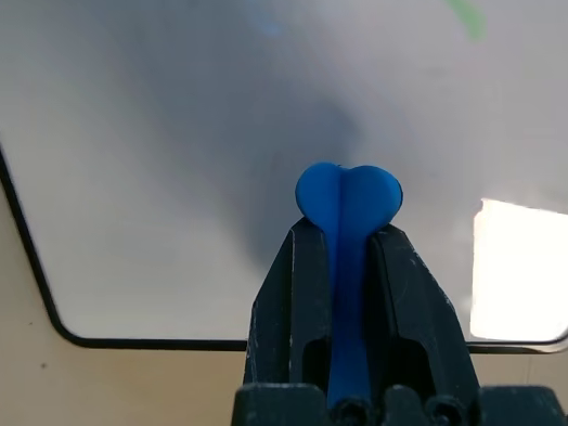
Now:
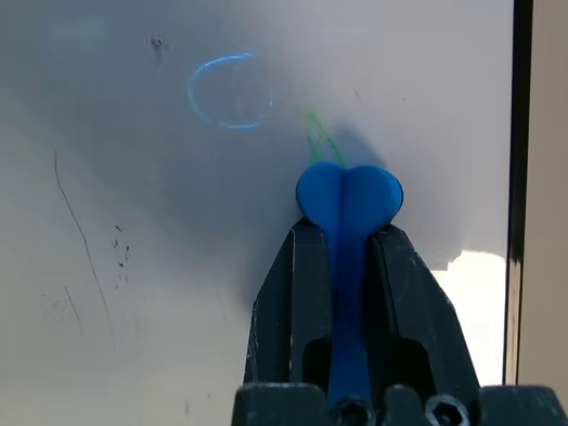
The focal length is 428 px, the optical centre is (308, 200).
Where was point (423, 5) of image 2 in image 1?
out of view
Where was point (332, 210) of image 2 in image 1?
moved
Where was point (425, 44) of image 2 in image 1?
out of view
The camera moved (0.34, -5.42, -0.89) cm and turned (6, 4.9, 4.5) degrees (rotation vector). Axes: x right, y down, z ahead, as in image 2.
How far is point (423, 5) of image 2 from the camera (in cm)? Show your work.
Same point in image 1: out of view, so can't triangulate
Depth by eye ≈ 12.9 cm
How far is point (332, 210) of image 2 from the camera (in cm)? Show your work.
Same point in image 1: it moved, so can't triangulate
Depth by eye ≈ 11.1 cm
